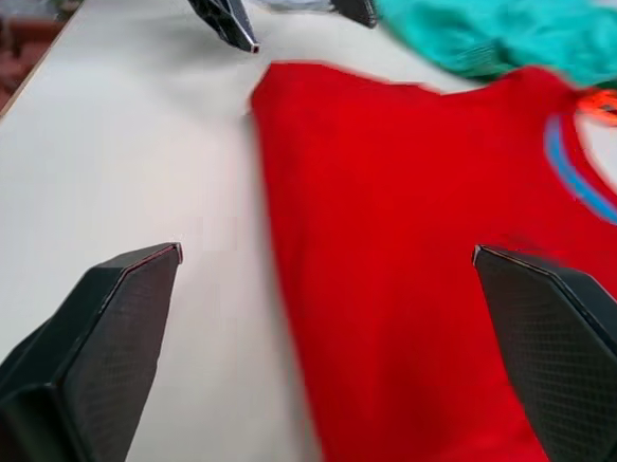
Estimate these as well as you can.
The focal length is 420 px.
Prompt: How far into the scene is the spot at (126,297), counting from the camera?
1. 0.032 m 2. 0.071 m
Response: 2. 0.071 m

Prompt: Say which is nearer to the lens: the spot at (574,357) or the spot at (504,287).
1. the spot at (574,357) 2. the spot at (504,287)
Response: 1. the spot at (574,357)

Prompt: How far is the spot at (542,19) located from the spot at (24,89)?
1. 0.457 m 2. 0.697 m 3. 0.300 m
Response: 1. 0.457 m

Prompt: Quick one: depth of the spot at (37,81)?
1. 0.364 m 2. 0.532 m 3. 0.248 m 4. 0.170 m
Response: 3. 0.248 m

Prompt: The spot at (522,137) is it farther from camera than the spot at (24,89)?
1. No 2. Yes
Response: 2. Yes

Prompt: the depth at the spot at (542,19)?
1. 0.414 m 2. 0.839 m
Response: 1. 0.414 m

